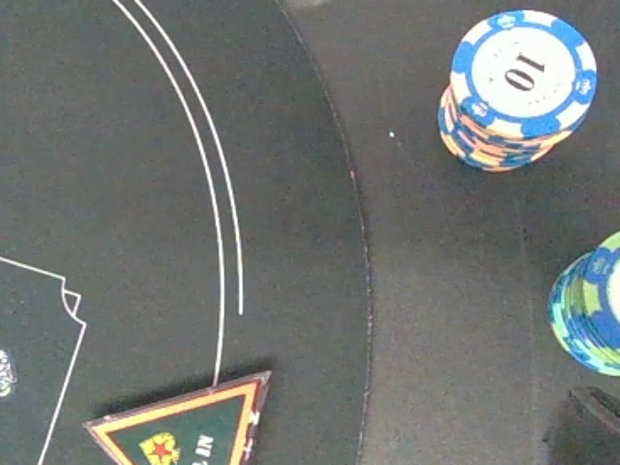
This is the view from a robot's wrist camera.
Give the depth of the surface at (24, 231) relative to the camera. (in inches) 9.9
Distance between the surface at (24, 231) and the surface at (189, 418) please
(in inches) 3.9
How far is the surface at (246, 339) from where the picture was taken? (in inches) 9.4
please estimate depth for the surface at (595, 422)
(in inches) 3.5
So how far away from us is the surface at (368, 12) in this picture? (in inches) 10.3
